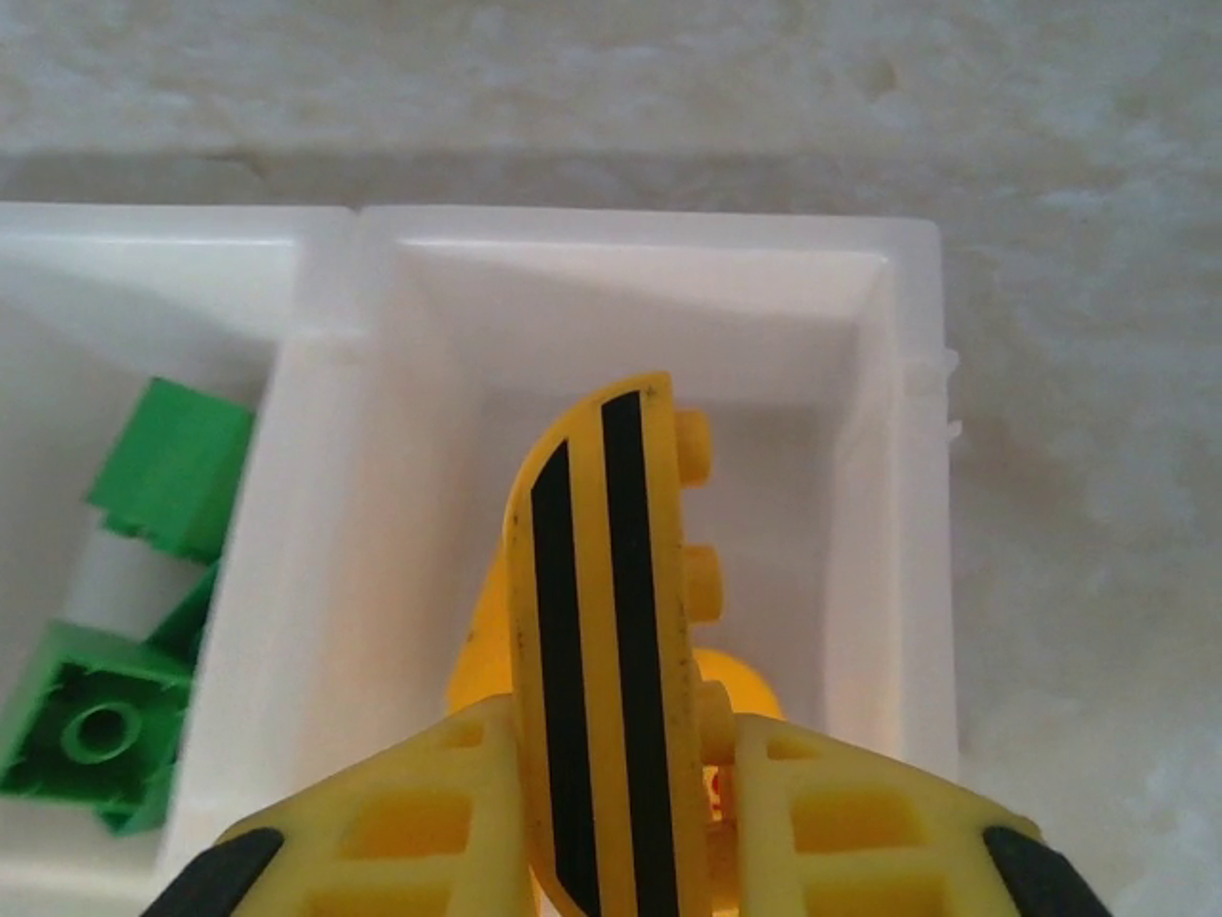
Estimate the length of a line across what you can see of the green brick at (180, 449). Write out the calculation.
Physical span ≈ 4.1 cm
Opposite edges: (148, 542), (200, 392)
Span in pixels = sqrt((200 - 148)^2 + (542 - 392)^2) = 159 px
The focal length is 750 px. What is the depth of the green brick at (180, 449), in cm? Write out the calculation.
Depth = focal length * physical span / span in pixels = 750 * 4.1 / 159 = 19.3 cm
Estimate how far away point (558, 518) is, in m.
0.081
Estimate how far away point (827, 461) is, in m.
0.198
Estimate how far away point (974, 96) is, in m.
0.245
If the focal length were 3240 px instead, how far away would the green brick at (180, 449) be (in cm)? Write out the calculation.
Depth = focal length * physical span / span in pixels = 3240 * 4.1 / 159 = 83.5 cm
